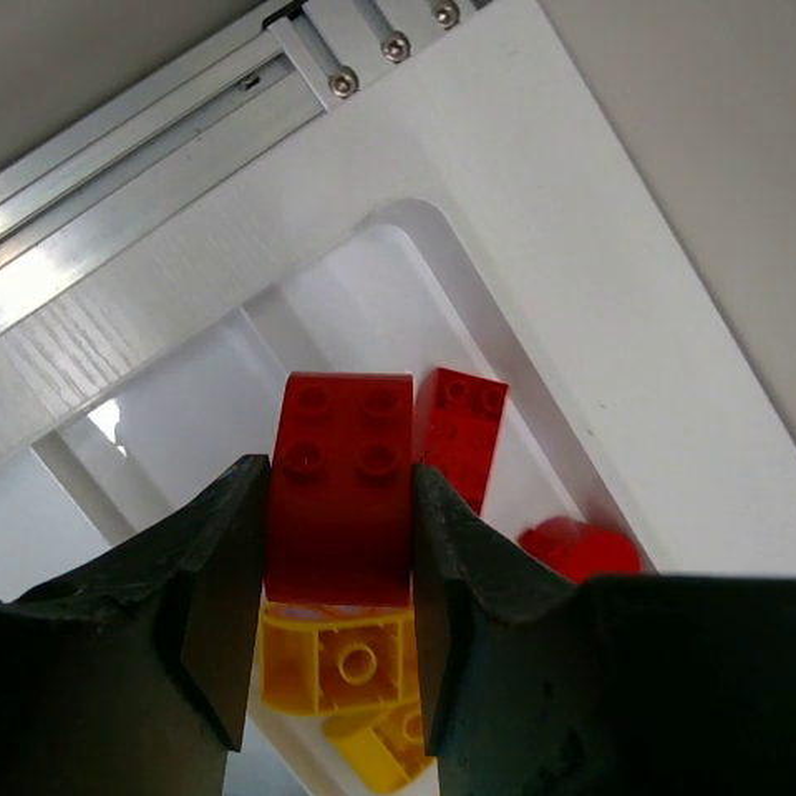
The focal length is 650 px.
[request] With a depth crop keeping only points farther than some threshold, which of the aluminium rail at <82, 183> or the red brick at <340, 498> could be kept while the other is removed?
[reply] the aluminium rail
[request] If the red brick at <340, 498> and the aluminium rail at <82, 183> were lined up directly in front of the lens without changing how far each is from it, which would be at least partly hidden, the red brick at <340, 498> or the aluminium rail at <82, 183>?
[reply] the aluminium rail
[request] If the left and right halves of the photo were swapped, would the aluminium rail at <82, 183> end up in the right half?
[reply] yes
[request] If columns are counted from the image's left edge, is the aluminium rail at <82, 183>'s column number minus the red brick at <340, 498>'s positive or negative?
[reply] negative
